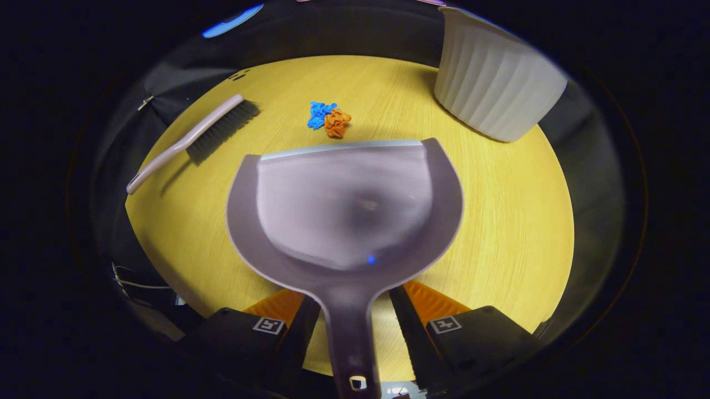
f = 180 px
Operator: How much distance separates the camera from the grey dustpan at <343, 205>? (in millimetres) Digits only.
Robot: 167
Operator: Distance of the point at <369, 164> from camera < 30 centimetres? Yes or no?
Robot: yes
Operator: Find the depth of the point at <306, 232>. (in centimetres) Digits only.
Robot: 15.9
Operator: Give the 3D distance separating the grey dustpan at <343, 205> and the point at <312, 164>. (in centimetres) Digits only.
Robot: 5.9
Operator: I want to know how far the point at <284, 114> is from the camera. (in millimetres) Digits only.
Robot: 230
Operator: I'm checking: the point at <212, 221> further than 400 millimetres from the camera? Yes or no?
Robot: no
